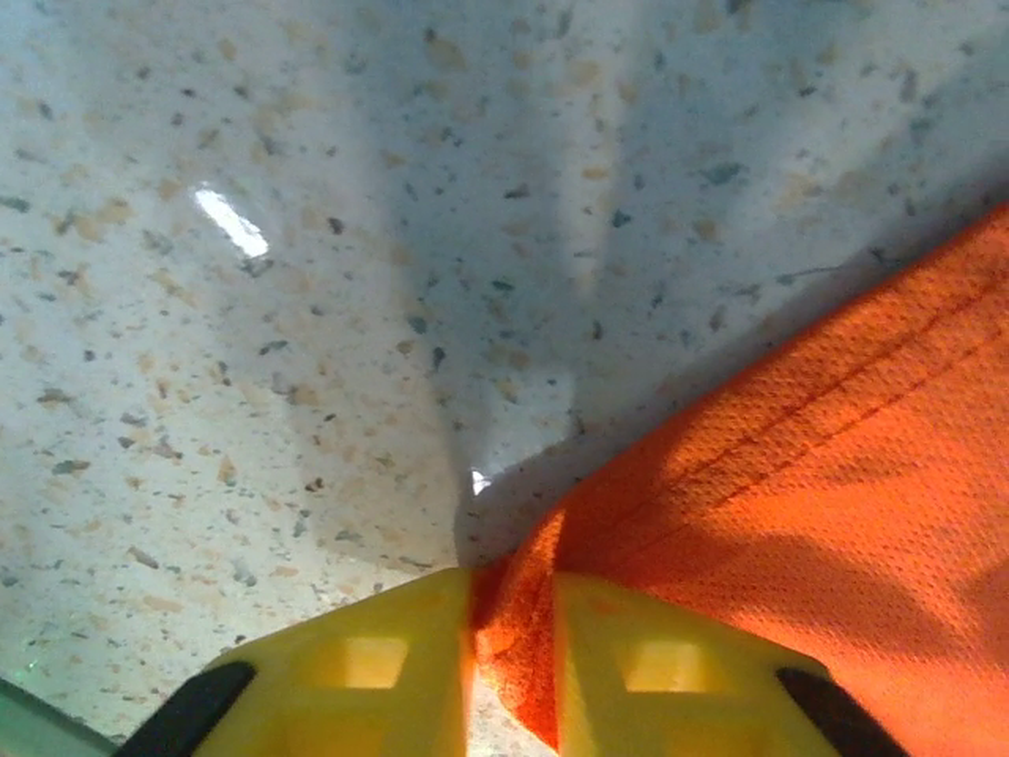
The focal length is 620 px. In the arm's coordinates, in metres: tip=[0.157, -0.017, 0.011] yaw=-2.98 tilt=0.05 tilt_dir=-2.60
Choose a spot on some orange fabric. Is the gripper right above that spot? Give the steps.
Orange fabric: at (822, 508)
Spot straight below the gripper: (512, 603)
Error right in the image: about 0.043 m
Error up in the image: about 0.017 m
Image right, in the arm's axes = (cos(yaw), sin(yaw)) = (cos(-2.98), sin(-2.98)) = (-0.987, -0.161)
Image up, in the arm's axes = (-sin(yaw), cos(yaw)) = (0.161, -0.987)
Move = error right * image right + error up * image up = 0.043 * (-0.987, -0.161) + 0.017 * (0.161, -0.987) = (-0.040, -0.024) m
Goal = tip + move = (0.157, -0.017) + (-0.040, -0.024) = (0.117, -0.041) m
Length of the move = sqrt((-0.040)^2 + (-0.024)^2) = 0.047 m
Lined up (within 0.02 m)? 0.047 >= 0.02, so no
